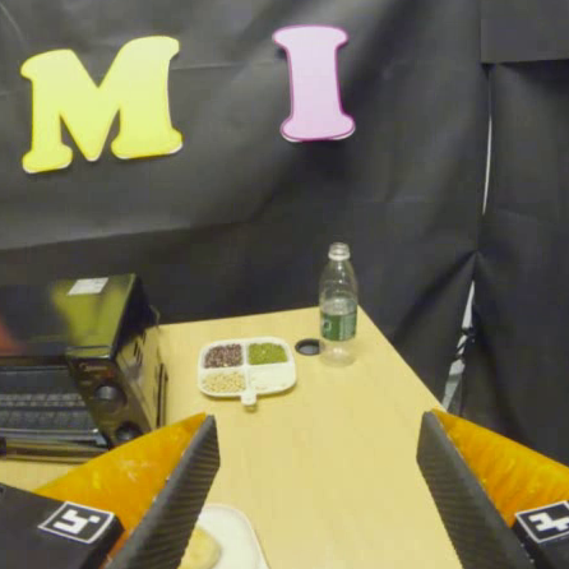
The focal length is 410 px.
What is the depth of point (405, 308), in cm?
103.4
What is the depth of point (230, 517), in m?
0.363
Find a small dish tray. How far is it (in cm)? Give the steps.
Position in the image: (230, 370)
Opposite edges: (198, 372), (293, 363)
Size in pixels = √((293 − 198)² + (372 − 363)²) = 95 px
Actual size ≈ 15.2 cm
Depth = focal length × actual size ÷ size in pixels = 410 × 15.2 ÷ 95 = 65.6 cm
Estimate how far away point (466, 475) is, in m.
0.094
